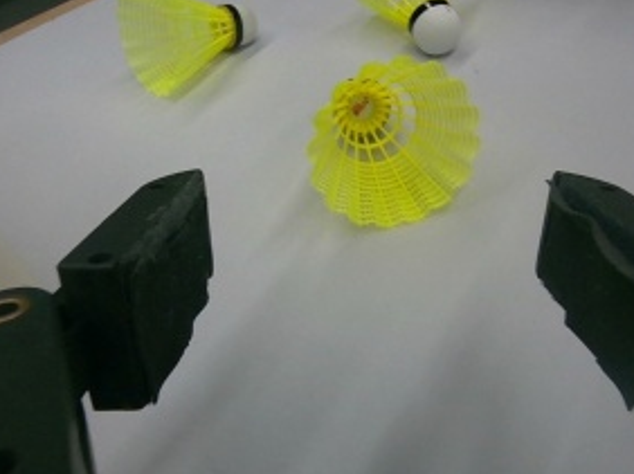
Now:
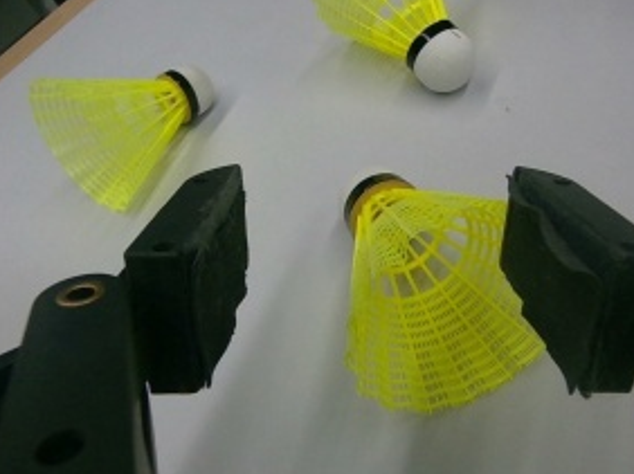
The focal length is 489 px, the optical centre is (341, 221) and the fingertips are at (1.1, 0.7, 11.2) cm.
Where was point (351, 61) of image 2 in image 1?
[370, 27]
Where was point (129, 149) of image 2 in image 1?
[180, 57]
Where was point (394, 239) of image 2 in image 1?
[362, 122]
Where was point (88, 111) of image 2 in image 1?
[159, 19]
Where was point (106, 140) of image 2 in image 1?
[166, 46]
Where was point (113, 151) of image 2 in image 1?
[168, 56]
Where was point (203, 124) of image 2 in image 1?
[241, 53]
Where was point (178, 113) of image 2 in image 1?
[225, 37]
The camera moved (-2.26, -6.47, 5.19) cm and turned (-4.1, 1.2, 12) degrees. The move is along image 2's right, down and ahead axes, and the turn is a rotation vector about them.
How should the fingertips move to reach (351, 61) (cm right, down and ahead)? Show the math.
Match in image 1: (370, 27)
Lens distortion: small
Without the rotation = (370, 27) rotated by (4.1, -1.2, -12) degrees = (315, -15)
Parallax in y = -15 - 61 = -76 px
Pixels from centre = -15 - 221 = -236 px
Depth = (focal length × move down - pixels from centre × move ahead) / parallax = (489 × (-6.47) - (-236) × 5.19) / (-76) = (-3163.83 - (-1224.84)) / (-76) = -1938.99 / (-76) = 25.5 cm
Right of the camera = (x - centre x) × depth / focal length = (351 - 341) × 25.5 / 489 = 0.5 cm
Down from the camera = (y - centre y) × depth / focal length = (61 - 221) × 25.5 / 489 = -8.3 cm
From the fingertips = (right, down, depth) - fingertips = (0.5, -8.3, 25.5) - (1.1, 0.7, 11.2) = (-0.6, -9.0, 14.3) cm
Between the fingers? no
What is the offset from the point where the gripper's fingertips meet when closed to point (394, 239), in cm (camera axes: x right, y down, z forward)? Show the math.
Match in image 1: (362, 122)
Lens distortion: small
Without the rotation = (362, 122) rotated by (4.1, -1.2, -12) degrees = (327, 84)
Parallax in y = 84 - 239 = -155 px
Pixels from centre = 84 - 221 = -137 px
Depth = (focal length × move down - pixels from centre × move ahead) / parallax = (489 × (-6.47) - (-137) × 5.19) / (-155) = (-3163.83 - (-711.03)) / (-155) = -2452.8 / (-155) = 15.8 cm
Right of the camera = (x - centre x) × depth / focal length = (394 - 341) × 15.8 / 489 = 1.7 cm
Down from the camera = (y - centre y) × depth / focal length = (239 - 221) × 15.8 / 489 = 0.6 cm
From the fingertips = (right, down, depth) - fingertips = (1.7, 0.6, 15.8) - (1.1, 0.7, 11.2) = (0.6, -0.1, 4.6) cm
Between the fingers? no
